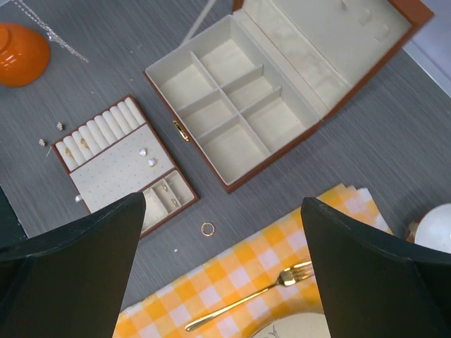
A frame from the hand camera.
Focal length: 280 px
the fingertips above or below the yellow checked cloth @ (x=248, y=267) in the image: above
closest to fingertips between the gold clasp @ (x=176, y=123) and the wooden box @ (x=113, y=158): gold clasp
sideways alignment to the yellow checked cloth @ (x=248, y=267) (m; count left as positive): -0.04
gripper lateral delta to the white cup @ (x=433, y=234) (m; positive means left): -0.31
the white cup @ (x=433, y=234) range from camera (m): 0.41
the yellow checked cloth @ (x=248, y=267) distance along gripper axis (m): 0.07
